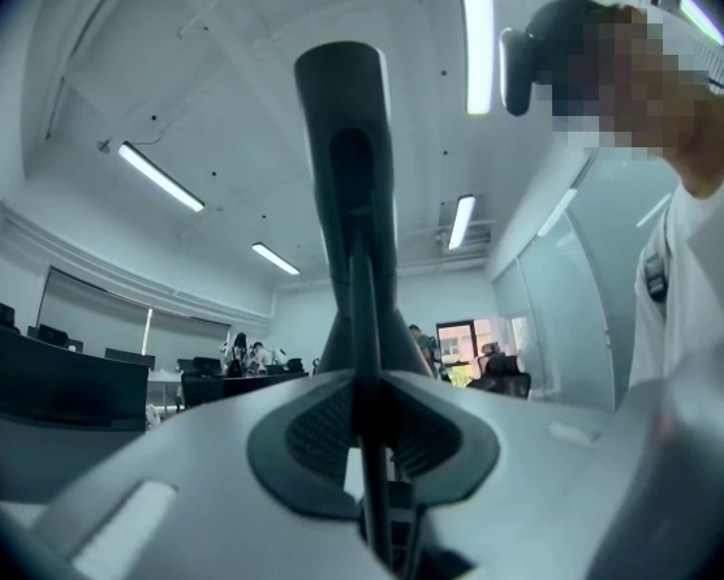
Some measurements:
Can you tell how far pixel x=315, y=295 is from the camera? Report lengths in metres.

4.68 metres.

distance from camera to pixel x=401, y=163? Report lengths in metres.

2.40 metres.

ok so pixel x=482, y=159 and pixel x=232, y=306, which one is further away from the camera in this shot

Pixel x=232, y=306.

